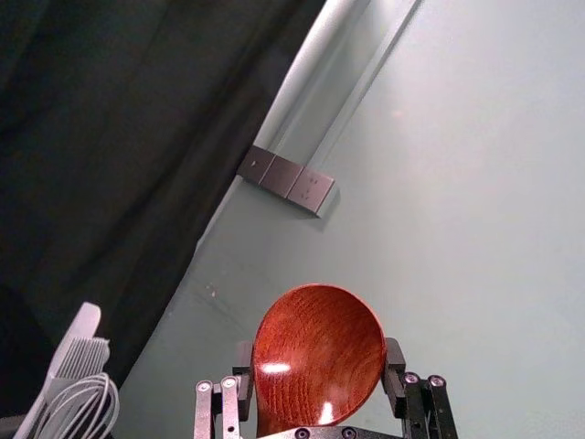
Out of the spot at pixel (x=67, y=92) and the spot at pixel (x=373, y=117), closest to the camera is the spot at pixel (x=67, y=92).
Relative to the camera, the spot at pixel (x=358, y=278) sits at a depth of 29.2 in.
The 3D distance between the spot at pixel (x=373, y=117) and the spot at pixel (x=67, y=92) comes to 25.1 in.
